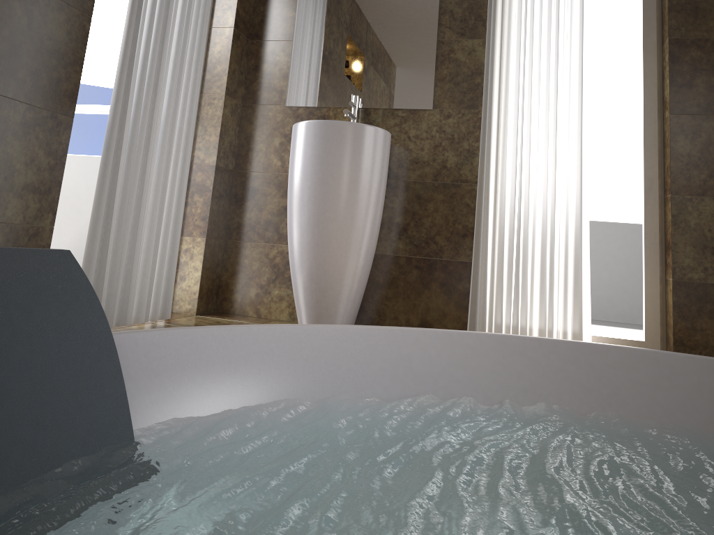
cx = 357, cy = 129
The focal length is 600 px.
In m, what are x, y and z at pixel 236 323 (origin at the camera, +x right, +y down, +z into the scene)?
(-0.53, 0.86, 2.67)

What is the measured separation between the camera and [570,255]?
8.67 ft

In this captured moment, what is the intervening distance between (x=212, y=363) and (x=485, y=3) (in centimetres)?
237

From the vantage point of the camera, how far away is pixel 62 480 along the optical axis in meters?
0.68

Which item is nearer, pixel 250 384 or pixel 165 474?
pixel 165 474

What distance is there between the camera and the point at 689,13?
2.73 meters

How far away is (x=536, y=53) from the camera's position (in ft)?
9.35

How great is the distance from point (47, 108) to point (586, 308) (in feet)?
7.34

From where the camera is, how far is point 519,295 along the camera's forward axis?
8.59ft

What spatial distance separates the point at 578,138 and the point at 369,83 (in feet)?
3.36

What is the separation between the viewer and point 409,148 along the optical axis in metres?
2.93

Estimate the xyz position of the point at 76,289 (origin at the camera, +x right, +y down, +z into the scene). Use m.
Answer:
(-0.41, 0.23, 0.88)

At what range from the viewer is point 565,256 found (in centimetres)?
261

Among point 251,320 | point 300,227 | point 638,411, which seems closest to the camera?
point 638,411

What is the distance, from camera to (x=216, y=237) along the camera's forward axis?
298 cm

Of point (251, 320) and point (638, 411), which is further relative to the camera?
point (251, 320)

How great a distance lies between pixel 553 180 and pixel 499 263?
444 millimetres

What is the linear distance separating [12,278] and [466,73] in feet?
7.89

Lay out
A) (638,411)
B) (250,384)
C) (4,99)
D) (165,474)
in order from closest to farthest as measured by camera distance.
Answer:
(165,474) → (250,384) → (638,411) → (4,99)

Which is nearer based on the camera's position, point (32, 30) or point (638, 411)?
point (638, 411)

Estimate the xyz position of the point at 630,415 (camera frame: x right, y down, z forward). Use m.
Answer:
(0.56, 0.59, 1.23)

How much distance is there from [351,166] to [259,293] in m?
0.90

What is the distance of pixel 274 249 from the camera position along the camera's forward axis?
9.83 ft
